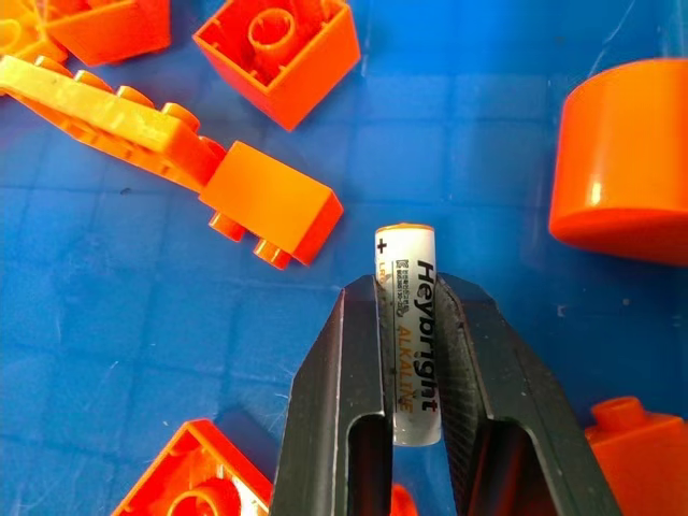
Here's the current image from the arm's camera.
Operator: If the camera were focused on the orange cylinder block near x=622, y=172, would switching to the flat orange brick near x=269, y=204 mean focusing farther away?
(A) no
(B) yes
Robot: B
Operator: If I pad the canvas so the orange cylinder block near x=622, y=172 ends up centred, which side needs the extra padding, right or left?
(A) right
(B) left
Robot: A
Operator: Suppose a robot must pull the orange cylinder block near x=622, y=172, not push it, so it ends up further off-centre in the image. Which side of the orange cylinder block near x=622, y=172 should the gripper hold, right or left?
(A) left
(B) right
Robot: B
Operator: With only the camera's flash as light, would the flat orange brick near x=269, y=204 receive less flash light than the orange cylinder block near x=622, y=172?
(A) no
(B) yes
Robot: B
